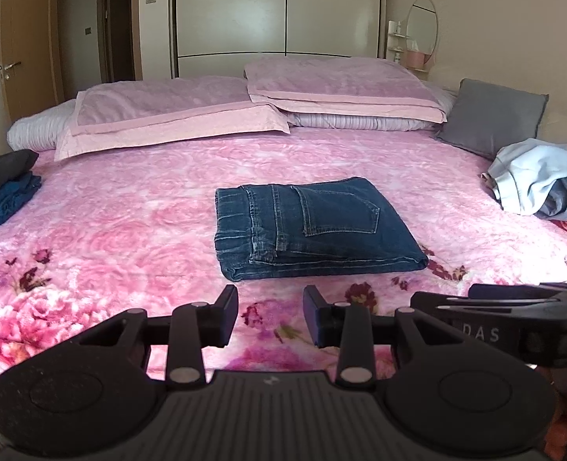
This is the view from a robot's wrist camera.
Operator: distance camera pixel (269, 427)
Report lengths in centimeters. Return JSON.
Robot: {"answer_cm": 4.6}
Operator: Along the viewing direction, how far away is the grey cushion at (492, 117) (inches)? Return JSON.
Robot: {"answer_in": 31.0}
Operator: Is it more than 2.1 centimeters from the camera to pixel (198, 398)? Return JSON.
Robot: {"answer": true}
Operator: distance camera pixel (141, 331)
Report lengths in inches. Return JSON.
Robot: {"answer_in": 3.1}
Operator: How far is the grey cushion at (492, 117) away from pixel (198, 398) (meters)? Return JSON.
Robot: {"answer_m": 1.139}
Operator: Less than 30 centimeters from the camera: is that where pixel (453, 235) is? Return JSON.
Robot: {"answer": false}
